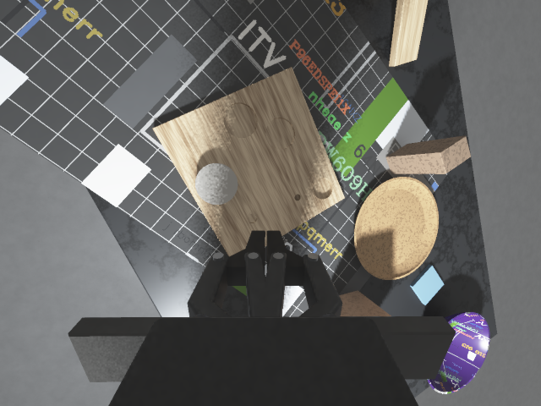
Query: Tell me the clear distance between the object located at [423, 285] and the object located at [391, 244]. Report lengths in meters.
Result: 0.029
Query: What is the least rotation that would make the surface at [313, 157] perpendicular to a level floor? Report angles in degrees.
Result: 90
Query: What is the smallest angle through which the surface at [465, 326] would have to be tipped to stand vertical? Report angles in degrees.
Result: 50
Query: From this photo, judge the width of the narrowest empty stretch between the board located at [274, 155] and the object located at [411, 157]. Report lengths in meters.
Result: 0.091
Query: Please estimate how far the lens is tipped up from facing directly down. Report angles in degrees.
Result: 18
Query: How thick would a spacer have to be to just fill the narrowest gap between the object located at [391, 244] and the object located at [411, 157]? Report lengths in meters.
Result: 0.005
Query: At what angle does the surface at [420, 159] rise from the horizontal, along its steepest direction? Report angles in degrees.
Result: 90
